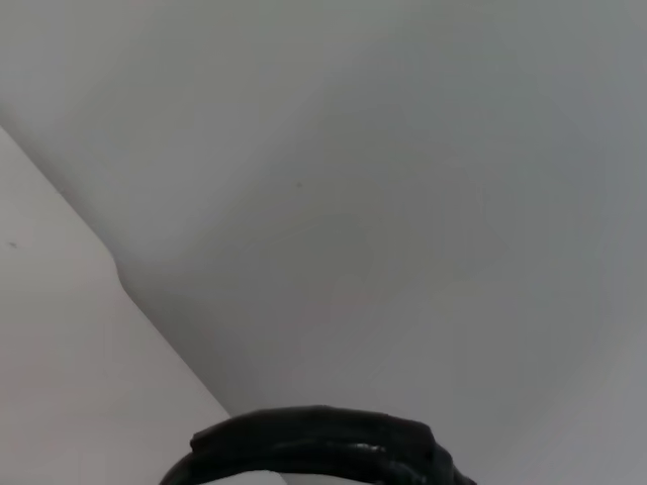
(1) Camera-to-point x=417, y=159 range?
Solution: It's 443 millimeters away.
(2) Please tell me whether point x=124, y=286 or point x=335, y=357 is farther from the camera.
Solution: The more distant is point x=124, y=286.
(3) How far from the camera would you say point x=234, y=79 is?
Solution: Roughly 502 millimeters from the viewpoint.
(4) Work out how far point x=571, y=182 is from the camera's viewpoint.
Solution: Roughly 406 millimeters.
